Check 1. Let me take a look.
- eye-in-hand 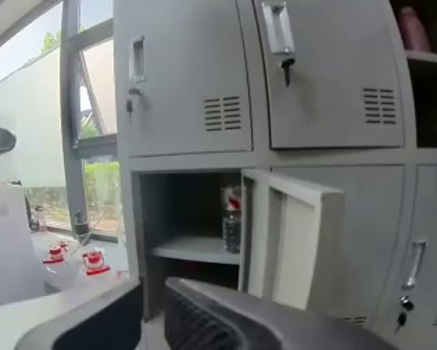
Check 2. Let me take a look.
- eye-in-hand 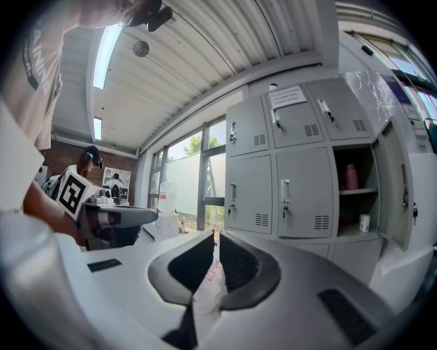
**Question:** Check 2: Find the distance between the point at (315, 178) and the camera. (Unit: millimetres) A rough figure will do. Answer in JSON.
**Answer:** {"result_mm": 387}

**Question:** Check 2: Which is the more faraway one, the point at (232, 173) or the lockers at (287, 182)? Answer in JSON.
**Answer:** {"result": "point at (232, 173)"}

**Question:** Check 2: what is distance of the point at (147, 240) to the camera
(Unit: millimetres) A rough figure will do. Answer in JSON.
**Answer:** {"result_mm": 1988}

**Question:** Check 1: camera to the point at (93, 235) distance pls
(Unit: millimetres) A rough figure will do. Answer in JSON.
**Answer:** {"result_mm": 1352}

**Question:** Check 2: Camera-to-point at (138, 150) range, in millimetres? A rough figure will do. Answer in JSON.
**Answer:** {"result_mm": 3605}

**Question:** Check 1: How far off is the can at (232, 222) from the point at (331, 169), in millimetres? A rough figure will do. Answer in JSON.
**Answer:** {"result_mm": 226}

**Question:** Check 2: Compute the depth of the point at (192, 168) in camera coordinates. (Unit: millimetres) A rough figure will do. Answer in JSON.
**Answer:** {"result_mm": 2112}

